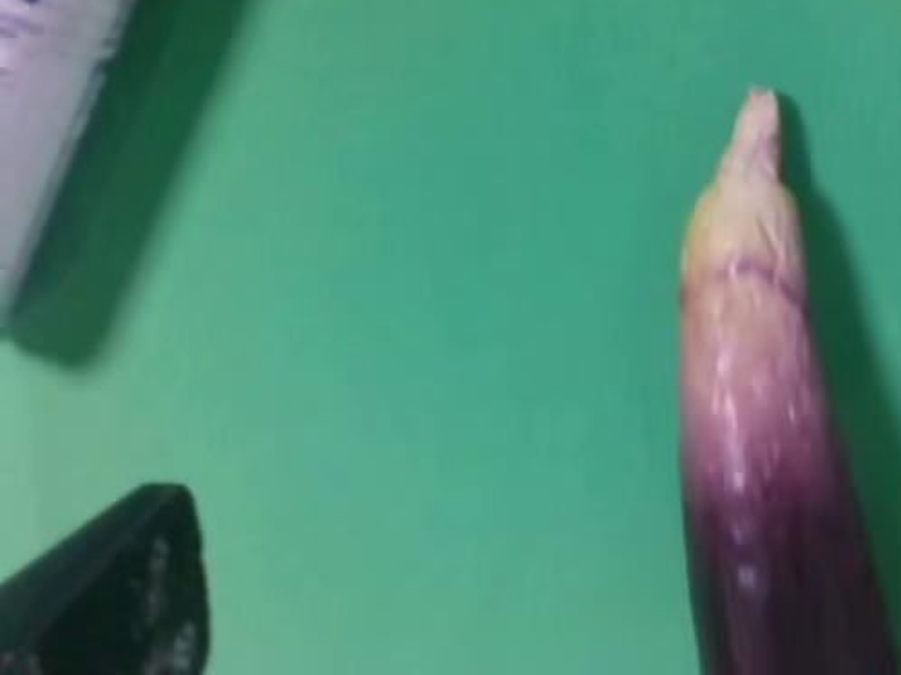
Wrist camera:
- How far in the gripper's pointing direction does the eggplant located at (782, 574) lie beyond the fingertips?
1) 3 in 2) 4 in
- 1
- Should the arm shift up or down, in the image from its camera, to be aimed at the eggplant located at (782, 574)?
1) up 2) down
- 2
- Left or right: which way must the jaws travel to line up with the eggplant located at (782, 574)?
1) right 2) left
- 1
